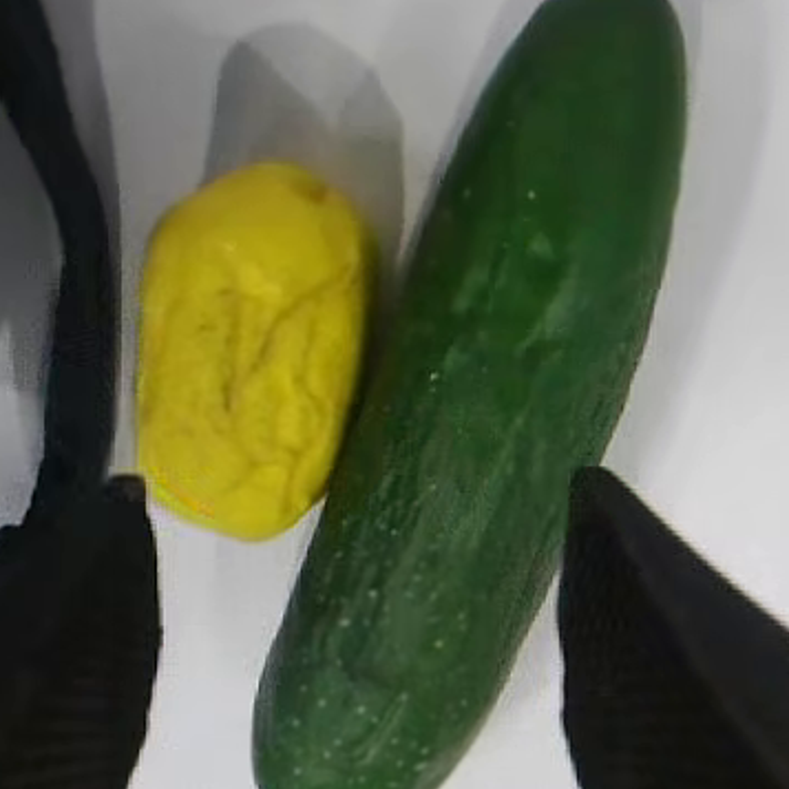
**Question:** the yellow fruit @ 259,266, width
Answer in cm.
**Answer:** 4.2 centimetres

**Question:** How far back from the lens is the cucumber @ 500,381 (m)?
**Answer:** 0.183 metres

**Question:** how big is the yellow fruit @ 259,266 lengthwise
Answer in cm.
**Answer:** 7.3 centimetres

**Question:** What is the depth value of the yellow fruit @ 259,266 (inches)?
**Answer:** 7.8 inches

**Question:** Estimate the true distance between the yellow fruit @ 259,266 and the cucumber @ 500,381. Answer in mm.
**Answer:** 49 millimetres

